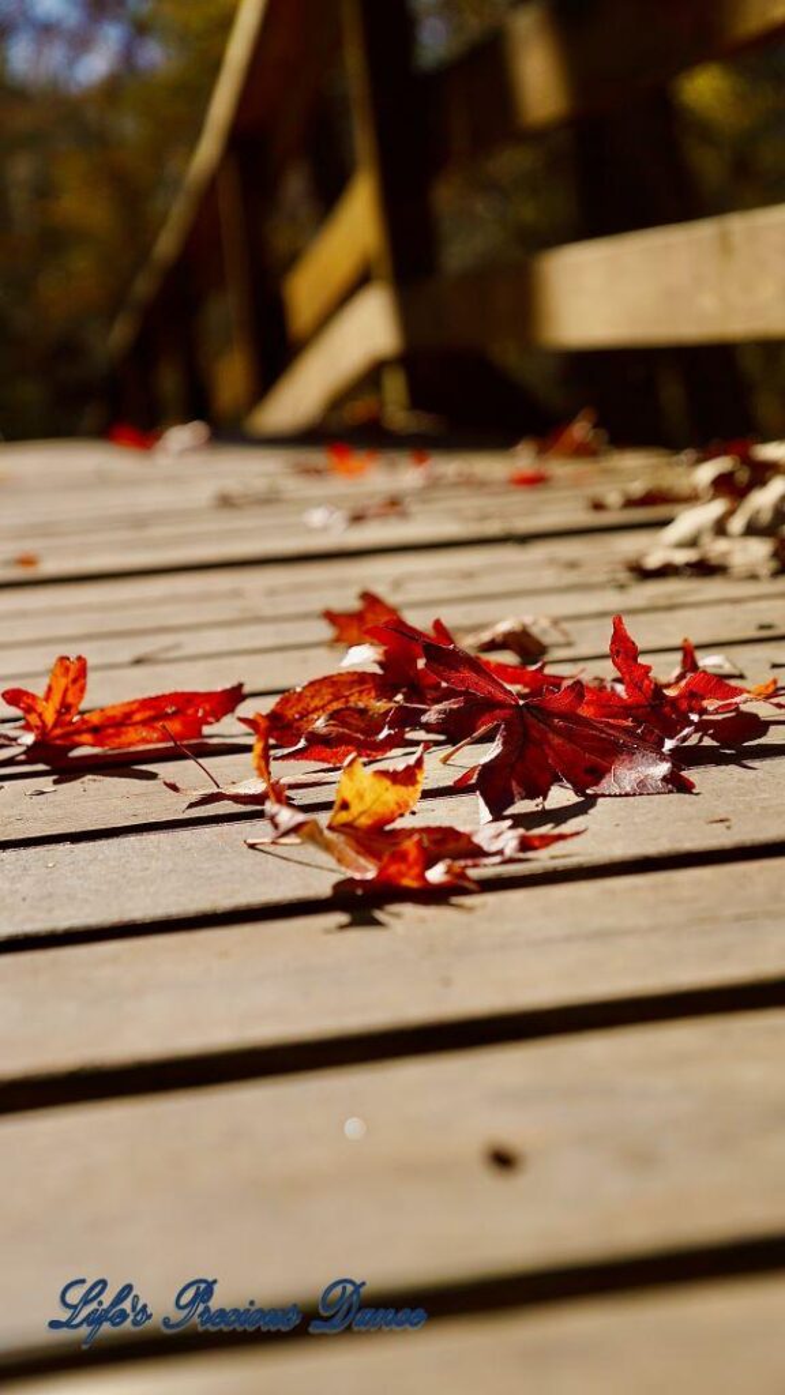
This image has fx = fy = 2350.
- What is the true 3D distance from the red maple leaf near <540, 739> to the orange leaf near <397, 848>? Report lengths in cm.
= 6.7
